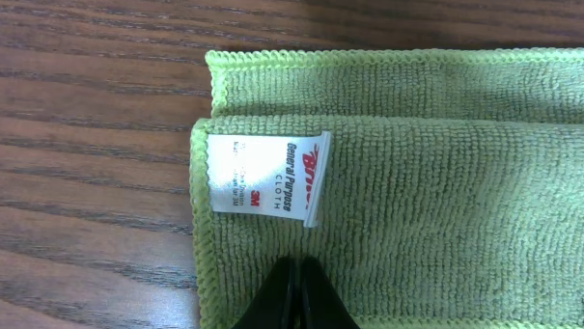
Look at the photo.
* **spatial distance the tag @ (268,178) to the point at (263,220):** 1.3 centimeters
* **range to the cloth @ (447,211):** 8.7 centimeters
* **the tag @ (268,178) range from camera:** 8.5 centimeters
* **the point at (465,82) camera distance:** 9.8 centimeters
